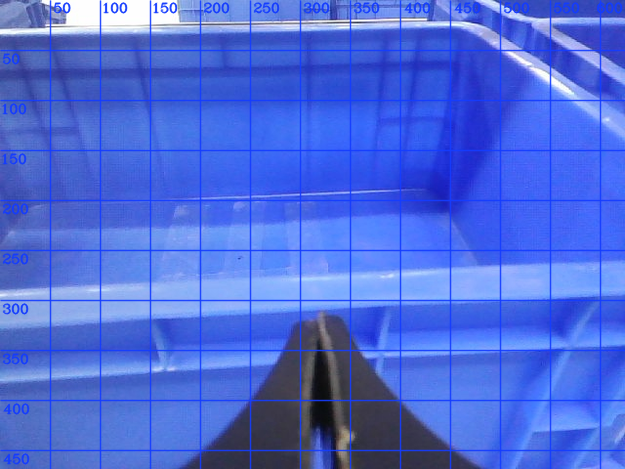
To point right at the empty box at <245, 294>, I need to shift 21 mm left and 4 mm up.
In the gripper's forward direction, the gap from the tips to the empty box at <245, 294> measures 23 mm.
